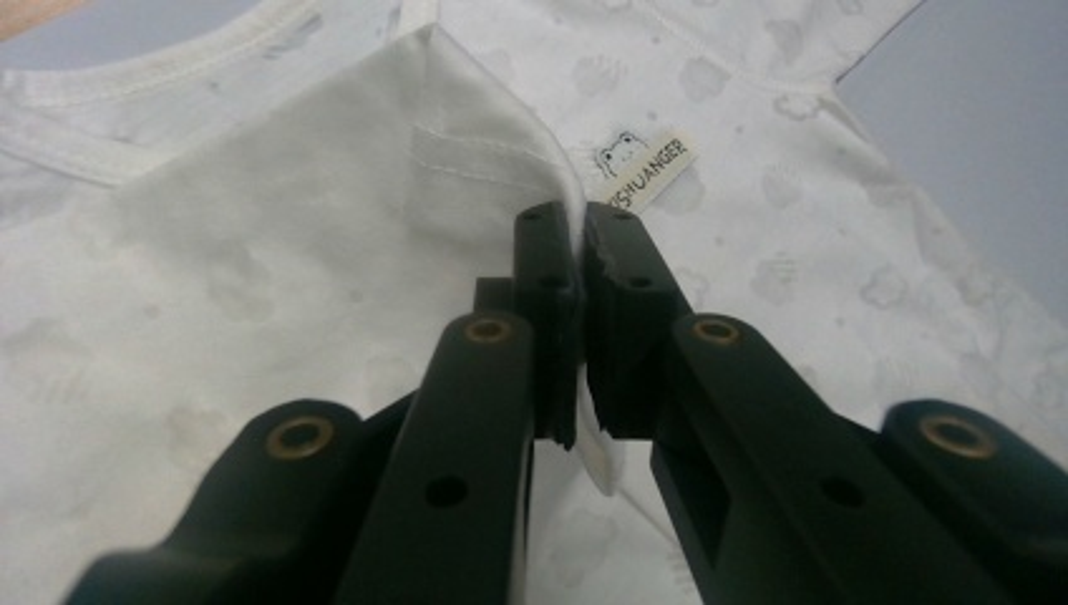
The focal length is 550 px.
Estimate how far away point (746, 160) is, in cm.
17.4
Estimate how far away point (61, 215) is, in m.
0.122
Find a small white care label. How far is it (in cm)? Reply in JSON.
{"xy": [638, 165], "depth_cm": 16.2}
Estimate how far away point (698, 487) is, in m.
0.075
